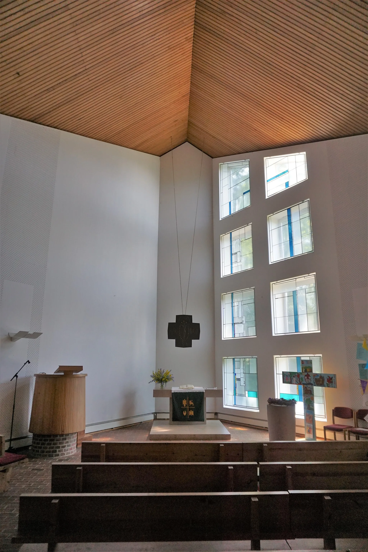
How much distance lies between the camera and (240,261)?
8625 mm

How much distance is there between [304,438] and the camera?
620cm

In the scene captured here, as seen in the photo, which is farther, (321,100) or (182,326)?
(182,326)

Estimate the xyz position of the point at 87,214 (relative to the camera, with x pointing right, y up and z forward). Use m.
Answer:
(-2.03, 1.29, 7.46)

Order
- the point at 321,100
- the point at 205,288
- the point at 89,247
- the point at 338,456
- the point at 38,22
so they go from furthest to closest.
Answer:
the point at 205,288 > the point at 89,247 > the point at 321,100 > the point at 38,22 > the point at 338,456

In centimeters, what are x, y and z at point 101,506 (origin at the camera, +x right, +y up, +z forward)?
(-42, -118, 182)

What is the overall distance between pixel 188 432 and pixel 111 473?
3.66 m

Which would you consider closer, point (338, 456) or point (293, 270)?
point (338, 456)

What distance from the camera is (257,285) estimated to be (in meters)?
7.93

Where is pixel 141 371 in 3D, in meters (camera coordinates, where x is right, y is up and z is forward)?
(-0.97, -2.15, 8.02)

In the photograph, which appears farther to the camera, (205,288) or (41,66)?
(205,288)

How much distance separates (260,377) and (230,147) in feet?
18.2

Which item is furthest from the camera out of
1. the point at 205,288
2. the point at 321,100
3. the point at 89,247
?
the point at 205,288

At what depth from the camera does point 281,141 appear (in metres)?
7.73

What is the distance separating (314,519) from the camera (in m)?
1.87

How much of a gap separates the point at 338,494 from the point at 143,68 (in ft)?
23.0

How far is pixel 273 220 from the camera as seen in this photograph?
7.97m

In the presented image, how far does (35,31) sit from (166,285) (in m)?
5.57

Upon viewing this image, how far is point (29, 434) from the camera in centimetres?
588

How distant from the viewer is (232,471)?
2422mm

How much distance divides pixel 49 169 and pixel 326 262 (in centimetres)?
555

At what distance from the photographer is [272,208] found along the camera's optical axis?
25.9ft

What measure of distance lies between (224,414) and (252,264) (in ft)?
11.5
